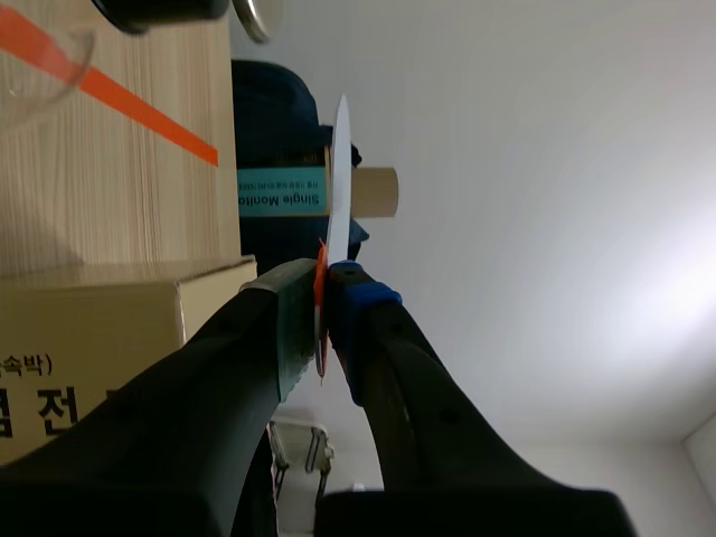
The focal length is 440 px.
- Give the range difference of the point at (104, 247) relative to the point at (358, 286).
- 18.2 centimeters
- Please verify whether the lens is less than 8 centimeters from the point at (121, 329).
- no
- If I'm looking through this camera, how far away is the point at (339, 401)?
- 210.2 centimeters
- Is it the case that the point at (599, 433) lies farther from the camera than the point at (352, 28)?
- yes
